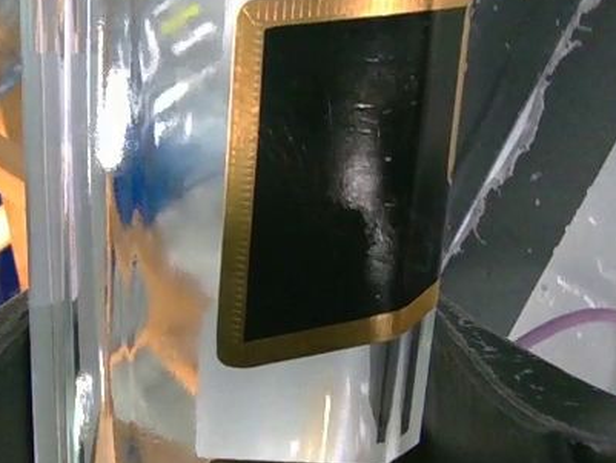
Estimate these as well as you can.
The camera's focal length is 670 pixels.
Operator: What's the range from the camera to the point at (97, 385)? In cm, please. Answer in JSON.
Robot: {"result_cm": 9.3}
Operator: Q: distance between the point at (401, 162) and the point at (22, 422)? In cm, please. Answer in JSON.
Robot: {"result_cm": 6.7}
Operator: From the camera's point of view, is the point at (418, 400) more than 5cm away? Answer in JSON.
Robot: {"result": true}
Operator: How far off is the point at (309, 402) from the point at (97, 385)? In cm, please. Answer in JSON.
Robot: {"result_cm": 3.0}
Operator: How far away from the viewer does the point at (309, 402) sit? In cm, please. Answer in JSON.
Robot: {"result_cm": 9.5}
